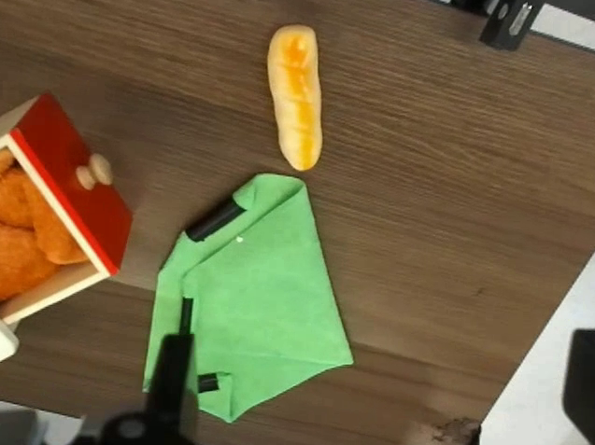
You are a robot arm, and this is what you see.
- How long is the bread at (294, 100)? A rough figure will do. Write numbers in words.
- four inches
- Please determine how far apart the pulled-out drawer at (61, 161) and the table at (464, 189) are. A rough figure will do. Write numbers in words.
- twelve inches
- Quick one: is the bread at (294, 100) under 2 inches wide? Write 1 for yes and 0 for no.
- 1
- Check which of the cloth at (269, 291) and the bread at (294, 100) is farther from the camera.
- the cloth
